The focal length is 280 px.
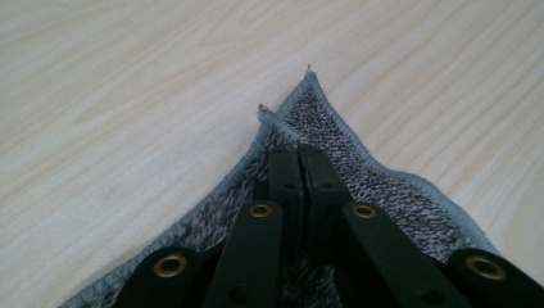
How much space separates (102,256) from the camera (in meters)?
0.114

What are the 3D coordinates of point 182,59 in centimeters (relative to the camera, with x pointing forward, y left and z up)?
(14.9, 4.8, 5.1)

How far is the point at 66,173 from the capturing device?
12.6 cm

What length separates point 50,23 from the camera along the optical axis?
0.506ft

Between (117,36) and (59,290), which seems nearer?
(59,290)

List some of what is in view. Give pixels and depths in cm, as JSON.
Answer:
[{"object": "grey towel", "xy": [385, 186], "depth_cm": 10.8}]

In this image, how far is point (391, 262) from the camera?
55mm

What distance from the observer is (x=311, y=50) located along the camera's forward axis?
0.154 meters

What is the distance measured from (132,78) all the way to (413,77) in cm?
14.9

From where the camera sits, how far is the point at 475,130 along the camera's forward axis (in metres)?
0.140

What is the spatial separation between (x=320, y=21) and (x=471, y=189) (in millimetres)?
119

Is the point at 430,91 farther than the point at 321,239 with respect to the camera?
Yes

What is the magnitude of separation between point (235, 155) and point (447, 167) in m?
0.101

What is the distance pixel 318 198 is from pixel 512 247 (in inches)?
4.16

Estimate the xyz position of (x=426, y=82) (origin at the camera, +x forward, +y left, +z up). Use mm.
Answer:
(149, -83, 38)

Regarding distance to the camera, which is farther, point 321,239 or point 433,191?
point 433,191

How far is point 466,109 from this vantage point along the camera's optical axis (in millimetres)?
144

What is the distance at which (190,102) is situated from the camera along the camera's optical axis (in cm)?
14.0
